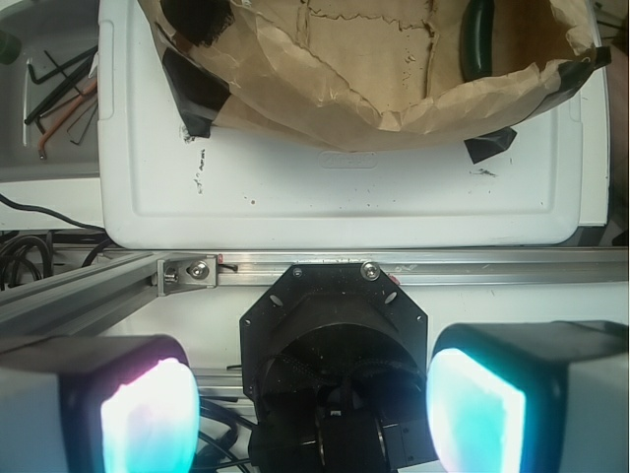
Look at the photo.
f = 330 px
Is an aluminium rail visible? yes
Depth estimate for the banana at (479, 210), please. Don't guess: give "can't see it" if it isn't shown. can't see it
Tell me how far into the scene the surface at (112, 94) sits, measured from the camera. ~25.8 cm
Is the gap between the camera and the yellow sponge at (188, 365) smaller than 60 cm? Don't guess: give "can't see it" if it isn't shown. can't see it
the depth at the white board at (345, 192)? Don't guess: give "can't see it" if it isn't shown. ~26.4 cm
